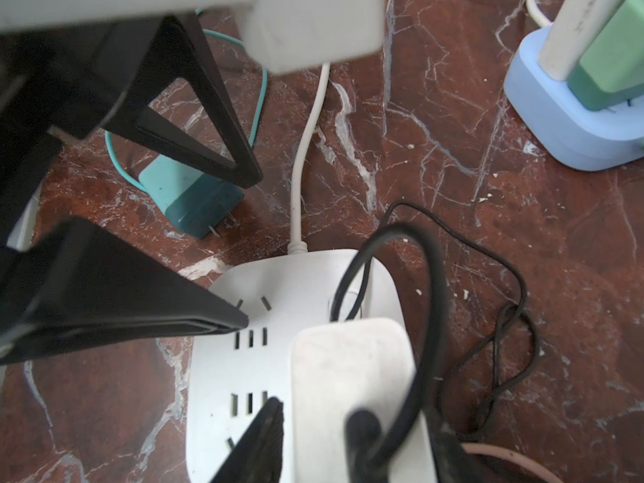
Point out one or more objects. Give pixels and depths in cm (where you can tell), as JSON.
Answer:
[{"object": "black cable", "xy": [435, 297]}, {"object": "loose teal plug", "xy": [189, 197], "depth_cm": 17.6}]

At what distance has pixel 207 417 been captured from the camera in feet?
0.413

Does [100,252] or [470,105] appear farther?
[470,105]

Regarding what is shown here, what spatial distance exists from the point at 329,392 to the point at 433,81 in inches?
9.15

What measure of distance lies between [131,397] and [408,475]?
161 millimetres

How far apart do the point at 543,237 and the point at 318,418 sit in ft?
0.553

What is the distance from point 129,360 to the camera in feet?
0.567

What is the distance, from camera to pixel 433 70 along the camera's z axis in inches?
9.02

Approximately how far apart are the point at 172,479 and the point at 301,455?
122 millimetres

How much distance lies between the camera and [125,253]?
2.93 inches

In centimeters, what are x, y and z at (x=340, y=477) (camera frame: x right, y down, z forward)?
(0.4, 4.8, 6.4)

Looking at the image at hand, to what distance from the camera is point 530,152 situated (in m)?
0.188

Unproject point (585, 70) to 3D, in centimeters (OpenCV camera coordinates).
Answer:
(14.6, -8.9, 15.2)

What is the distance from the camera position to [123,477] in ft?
0.493

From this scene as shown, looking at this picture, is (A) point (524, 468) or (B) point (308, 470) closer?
(B) point (308, 470)

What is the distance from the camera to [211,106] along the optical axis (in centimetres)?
13.6

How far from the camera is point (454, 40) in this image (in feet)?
0.787

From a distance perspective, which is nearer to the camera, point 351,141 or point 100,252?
point 100,252
